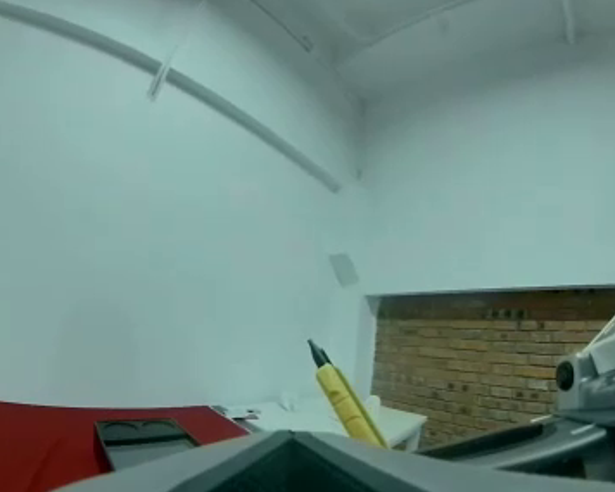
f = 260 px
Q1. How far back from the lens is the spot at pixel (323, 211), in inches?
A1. 69.4

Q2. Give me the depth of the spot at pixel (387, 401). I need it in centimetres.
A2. 144.0

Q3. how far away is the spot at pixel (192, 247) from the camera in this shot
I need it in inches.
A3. 40.9

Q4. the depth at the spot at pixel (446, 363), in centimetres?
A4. 132.1

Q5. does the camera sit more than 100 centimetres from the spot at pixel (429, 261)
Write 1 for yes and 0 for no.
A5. 1

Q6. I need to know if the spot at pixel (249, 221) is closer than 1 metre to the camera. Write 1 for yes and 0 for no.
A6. 0

